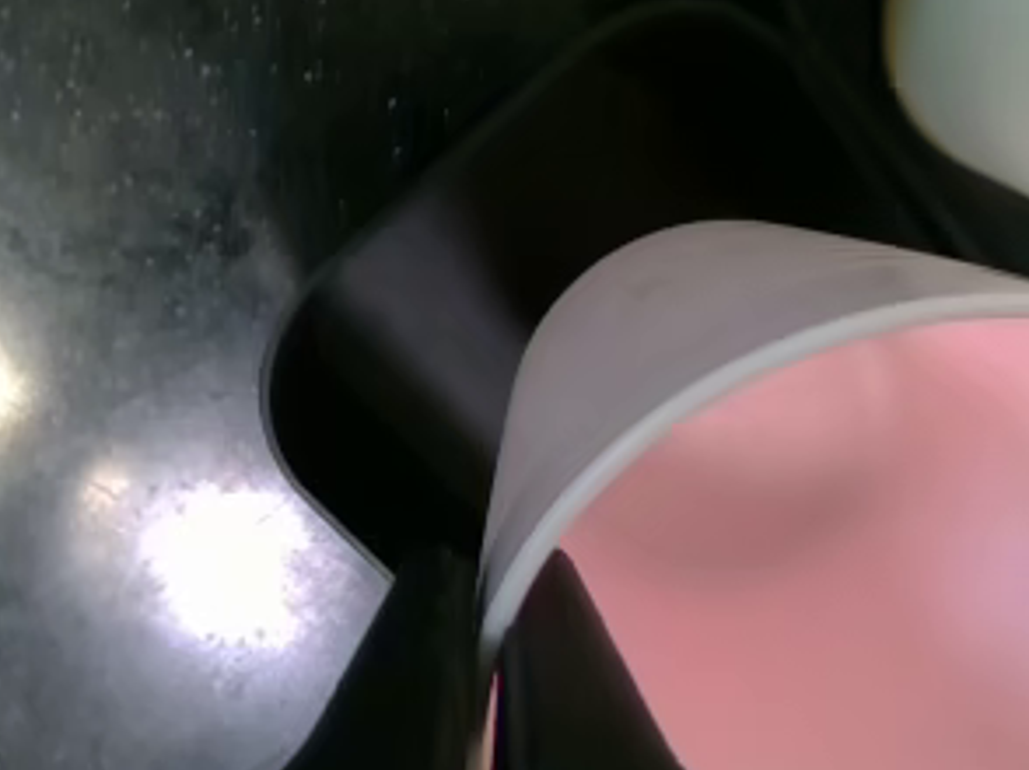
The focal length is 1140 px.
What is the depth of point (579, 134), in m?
0.19
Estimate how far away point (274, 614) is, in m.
0.20
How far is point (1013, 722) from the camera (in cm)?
12.6
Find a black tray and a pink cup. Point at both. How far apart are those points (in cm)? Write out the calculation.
Black tray: at (670, 131), depth ≈ 19.2 cm
Pink cup: at (1027, 572), depth ≈ 13.1 cm
Offset across the image ≈ 6.5 cm
Depth offset = 19.2 − 13.1 = 6.1 cm
Total distance = √(offset across the image² + depth offset²) = √(6.5² + 6.1²) = 8.9 cm
